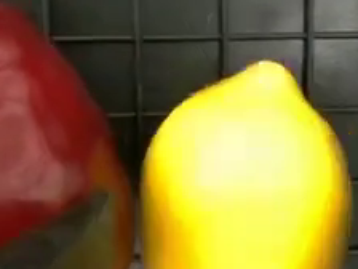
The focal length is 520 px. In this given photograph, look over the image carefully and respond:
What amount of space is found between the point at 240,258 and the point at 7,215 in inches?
1.90

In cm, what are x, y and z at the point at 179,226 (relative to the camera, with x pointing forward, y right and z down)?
(11.2, 0.0, 2.0)

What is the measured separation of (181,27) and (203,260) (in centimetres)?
8.7

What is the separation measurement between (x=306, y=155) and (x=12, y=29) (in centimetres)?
7.3

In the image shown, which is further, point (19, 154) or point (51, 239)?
point (19, 154)

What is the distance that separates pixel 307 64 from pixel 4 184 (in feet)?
0.36

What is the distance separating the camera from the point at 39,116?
11.2 centimetres

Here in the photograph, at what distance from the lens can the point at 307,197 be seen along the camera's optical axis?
10.8 centimetres

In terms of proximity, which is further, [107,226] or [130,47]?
[130,47]

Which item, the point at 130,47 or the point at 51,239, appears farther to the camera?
the point at 130,47

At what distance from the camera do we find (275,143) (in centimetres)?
10.9

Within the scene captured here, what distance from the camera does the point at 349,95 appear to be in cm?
17.6

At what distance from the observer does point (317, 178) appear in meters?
0.11

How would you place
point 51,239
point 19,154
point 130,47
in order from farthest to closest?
point 130,47 → point 19,154 → point 51,239

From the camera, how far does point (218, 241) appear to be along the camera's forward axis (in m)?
0.11

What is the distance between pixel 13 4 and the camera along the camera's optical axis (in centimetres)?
16.8

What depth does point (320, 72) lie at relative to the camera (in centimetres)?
17.5

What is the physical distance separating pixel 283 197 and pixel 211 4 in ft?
0.28

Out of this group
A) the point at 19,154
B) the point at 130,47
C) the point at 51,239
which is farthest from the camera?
the point at 130,47

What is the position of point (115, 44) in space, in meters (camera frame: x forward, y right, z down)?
(0.171, -0.021, -0.030)

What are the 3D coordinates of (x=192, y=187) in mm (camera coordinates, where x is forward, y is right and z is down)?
(110, 3, 11)

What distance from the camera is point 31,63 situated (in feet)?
0.38

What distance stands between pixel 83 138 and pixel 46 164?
1.1 centimetres
